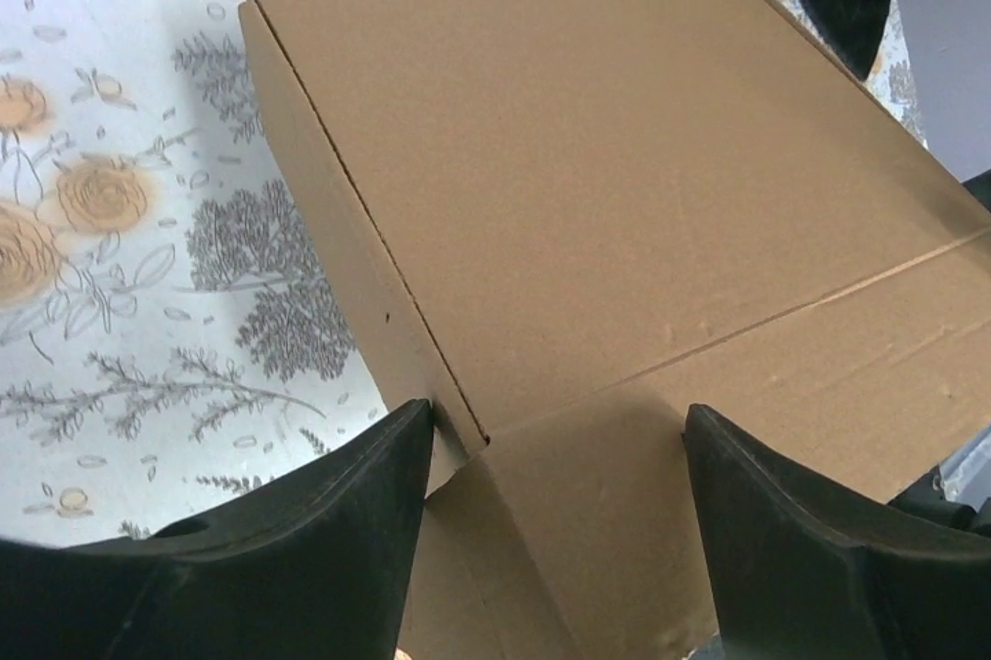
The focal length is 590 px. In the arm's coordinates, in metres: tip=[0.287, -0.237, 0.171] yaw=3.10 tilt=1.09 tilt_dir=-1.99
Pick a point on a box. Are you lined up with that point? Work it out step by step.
Box: pixel (639, 227)
Going straight down, the gripper lands at: (562, 410)
Error right in the picture ≈ 0.035 m
Error up in the picture ≈ 0.054 m
Picture right, in the arm's axes = (cos(yaw), sin(yaw)) = (cos(3.10), sin(3.10)) = (-0.999, 0.042)
Picture up, in the arm's axes = (-sin(yaw), cos(yaw)) = (-0.042, -0.999)
Move = error right × picture right + error up × picture up = 0.035 × (-0.999, 0.042) + 0.054 × (-0.042, -0.999) = (-0.037, -0.052) m
New position = tip + move = (0.287, -0.237) + (-0.037, -0.052) = (0.250, -0.289) m
Distance to move = √((-0.037)² + (-0.052)²) = 0.064 m
Lined up (within 0.02 m)? 0.064 ≥ 0.02, so no
